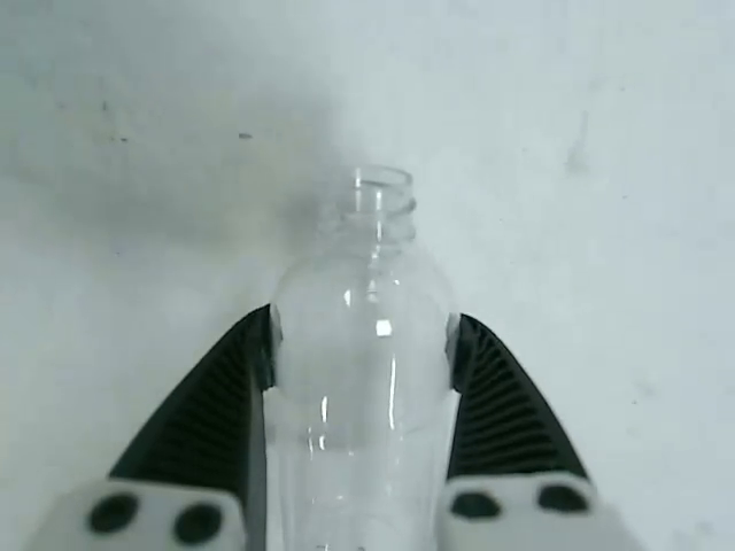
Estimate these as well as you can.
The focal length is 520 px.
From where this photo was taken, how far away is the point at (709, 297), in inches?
It's about 6.6in away.

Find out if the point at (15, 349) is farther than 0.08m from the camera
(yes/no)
Yes

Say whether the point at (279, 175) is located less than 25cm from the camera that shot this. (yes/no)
Yes

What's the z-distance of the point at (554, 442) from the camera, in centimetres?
It's 9.1cm away.

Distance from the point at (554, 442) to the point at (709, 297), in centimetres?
About 11.0cm apart.

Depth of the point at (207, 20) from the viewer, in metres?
Looks like 0.130m.

